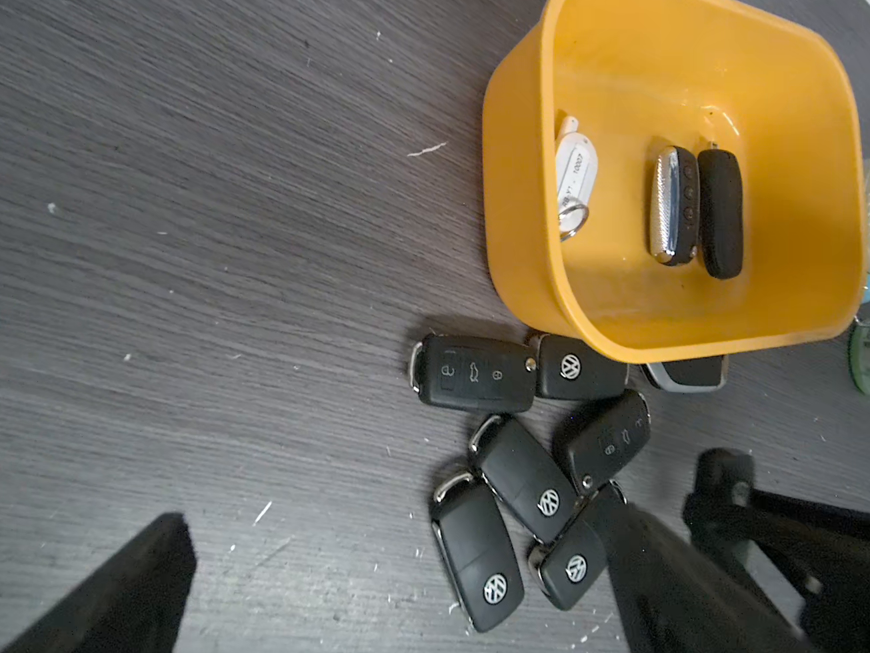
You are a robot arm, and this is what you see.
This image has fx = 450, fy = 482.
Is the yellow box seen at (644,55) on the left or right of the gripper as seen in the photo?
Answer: Right.
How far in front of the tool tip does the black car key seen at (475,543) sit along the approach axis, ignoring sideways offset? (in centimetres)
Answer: 7.5 cm.
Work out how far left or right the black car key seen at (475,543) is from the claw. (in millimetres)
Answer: 38 mm right.
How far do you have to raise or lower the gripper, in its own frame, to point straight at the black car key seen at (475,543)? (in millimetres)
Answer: 109 mm down.
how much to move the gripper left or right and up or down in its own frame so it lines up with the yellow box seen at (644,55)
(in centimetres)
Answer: 14.8 cm right and 8.4 cm up.
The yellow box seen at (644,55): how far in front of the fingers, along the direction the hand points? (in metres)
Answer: 0.232 m.
